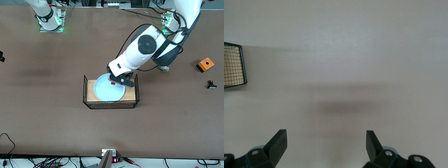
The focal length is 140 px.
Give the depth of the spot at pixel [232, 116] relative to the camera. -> The distance from the camera to the spot at pixel [232, 116] is 59.8 cm.
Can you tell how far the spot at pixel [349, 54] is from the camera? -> The spot at pixel [349, 54] sits 54.7 cm from the camera.
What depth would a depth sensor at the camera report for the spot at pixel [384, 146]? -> The spot at pixel [384, 146] lies at roughly 60.8 cm from the camera.
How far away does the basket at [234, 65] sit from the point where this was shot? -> The basket at [234, 65] is at a depth of 50.9 cm.
